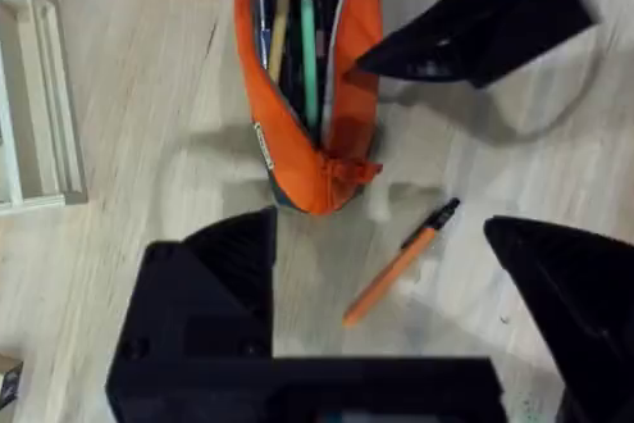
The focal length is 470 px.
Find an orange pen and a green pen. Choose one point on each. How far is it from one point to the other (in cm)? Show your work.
Orange pen: at (418, 241), depth ≈ 40.3 cm
Green pen: at (308, 4), depth ≈ 36.7 cm
Offset in the image plane ≈ 21.4 cm
Depth offset = 40.3 - 36.7 = 3.6 cm
Straight-line distance = √(offset in the image plane² + depth offset²) = √(21.4² + 3.6²) = 21.7 cm
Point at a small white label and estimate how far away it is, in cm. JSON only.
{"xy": [259, 130], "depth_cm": 35.9}
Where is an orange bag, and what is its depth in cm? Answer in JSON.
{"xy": [319, 177], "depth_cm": 33.1}
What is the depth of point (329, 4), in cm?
37.8
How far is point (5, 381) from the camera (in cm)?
39.9
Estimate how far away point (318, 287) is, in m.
0.415
